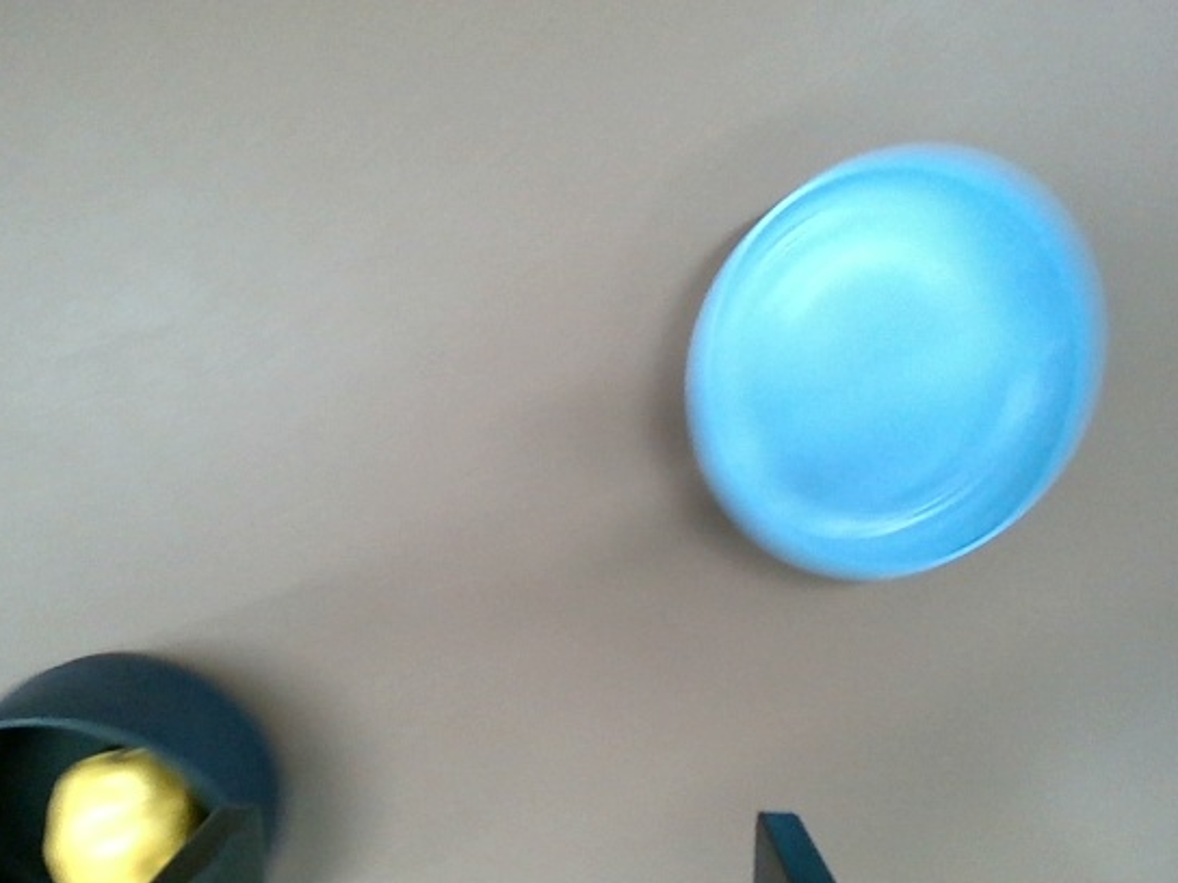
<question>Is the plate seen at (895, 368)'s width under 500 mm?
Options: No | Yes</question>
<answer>Yes</answer>
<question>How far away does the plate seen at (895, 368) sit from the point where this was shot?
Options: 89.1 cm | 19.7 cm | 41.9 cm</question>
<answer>41.9 cm</answer>
